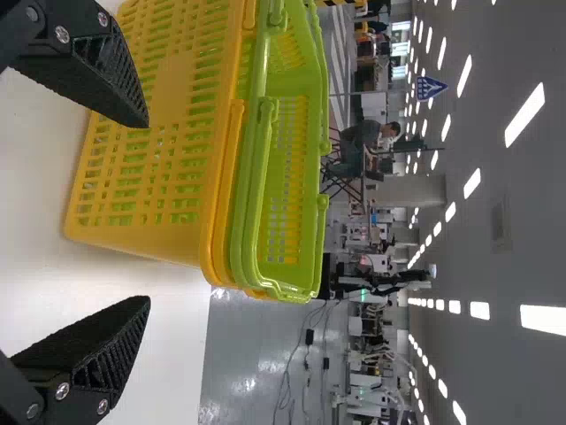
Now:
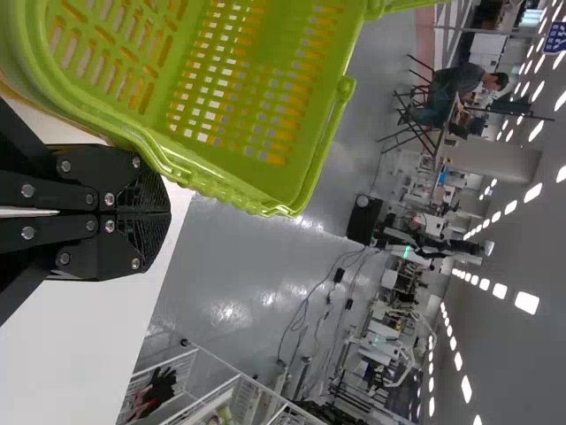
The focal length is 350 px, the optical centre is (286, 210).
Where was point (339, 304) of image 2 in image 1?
[317, 366]
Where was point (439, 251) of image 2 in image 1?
[394, 286]
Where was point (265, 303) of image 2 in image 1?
[249, 387]
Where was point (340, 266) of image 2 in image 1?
[308, 327]
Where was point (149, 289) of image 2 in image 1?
[193, 391]
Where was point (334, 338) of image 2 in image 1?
[322, 405]
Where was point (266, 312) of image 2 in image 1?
[252, 396]
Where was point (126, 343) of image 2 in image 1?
out of view
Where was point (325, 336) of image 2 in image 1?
[313, 405]
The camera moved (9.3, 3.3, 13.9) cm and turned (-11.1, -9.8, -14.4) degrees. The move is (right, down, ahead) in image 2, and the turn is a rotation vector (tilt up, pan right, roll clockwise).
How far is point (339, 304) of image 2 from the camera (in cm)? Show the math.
Same point in image 1: (317, 366)
Lens distortion: small
Corrected for the turn = (317, 366) rotated by (11.1, 9.8, 14.4) degrees = (344, 303)
Shift in x = 344 - 339 = 5 px, too small to triangulate
Depth ≈ 530.7 cm
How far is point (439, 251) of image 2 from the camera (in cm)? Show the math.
Same point in image 1: (394, 286)
Lens distortion: small
Corrected for the turn = (394, 286) rotated by (11.1, 9.8, 14.4) degrees = (444, 253)
Shift in x = 444 - 439 = 5 px, too small to triangulate
Depth ≈ 404.1 cm
